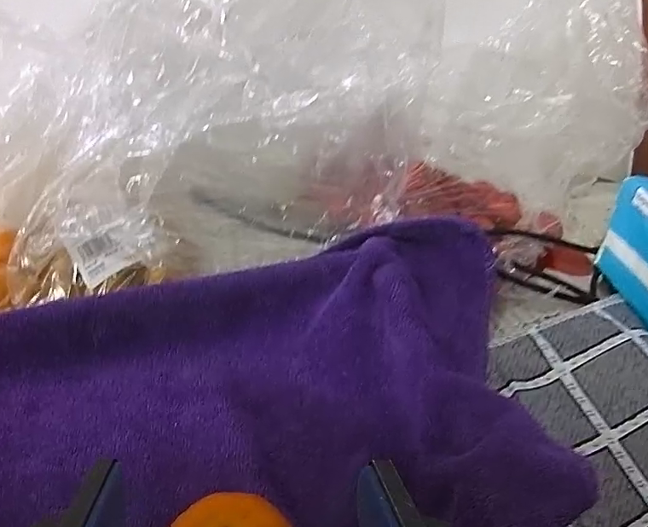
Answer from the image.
How far does the point at (373, 20) lie from the point of view of this shot, in cm? Leave out the unit. 20
How far does the point at (516, 42) lie from the point of view of this shot, in cm? Leave out the unit. 34
How far does the point at (510, 338) lie from the point of view of this shot, in cm? Leave out the unit. 23
How far does the point at (464, 353) lie from the point of view of this shot, in cm? Leave out the unit. 21
How far does the point at (77, 468) lie from the point of view of this shot, in cm? Leave out the unit. 17
How far does the point at (67, 23) lie from the point of view of this shot, in cm? Leave out the unit. 31
